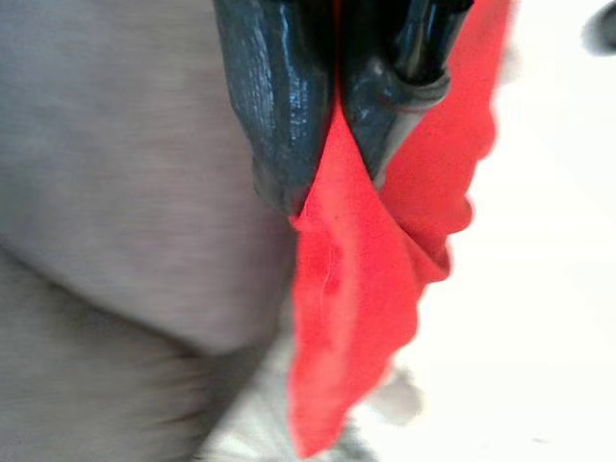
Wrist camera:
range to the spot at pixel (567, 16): 0.521 m.
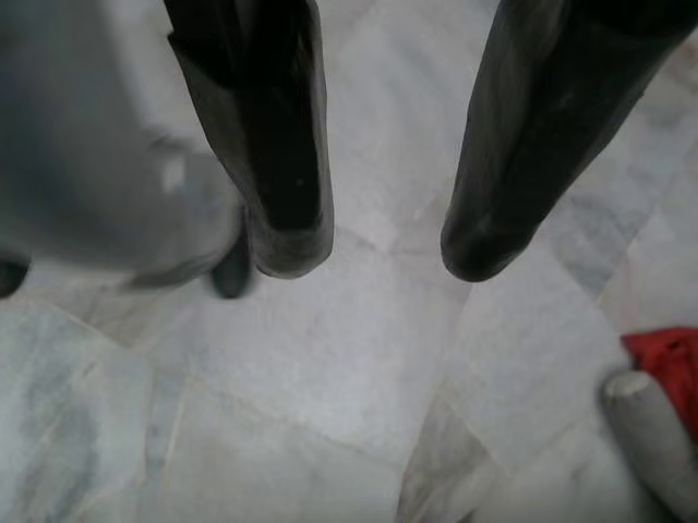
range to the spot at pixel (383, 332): 0.623 m.
